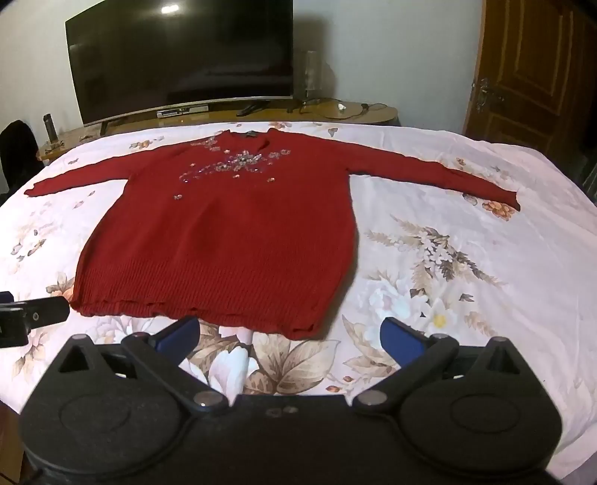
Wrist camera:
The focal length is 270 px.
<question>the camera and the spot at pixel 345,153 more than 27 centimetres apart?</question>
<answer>yes</answer>
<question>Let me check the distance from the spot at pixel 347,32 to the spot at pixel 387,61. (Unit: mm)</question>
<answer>243</answer>
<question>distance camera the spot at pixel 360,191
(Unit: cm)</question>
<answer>41.5</answer>
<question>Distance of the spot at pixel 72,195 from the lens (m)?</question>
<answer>0.457</answer>
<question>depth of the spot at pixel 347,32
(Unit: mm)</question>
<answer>1009</answer>
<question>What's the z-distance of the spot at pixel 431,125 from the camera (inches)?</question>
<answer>50.0</answer>
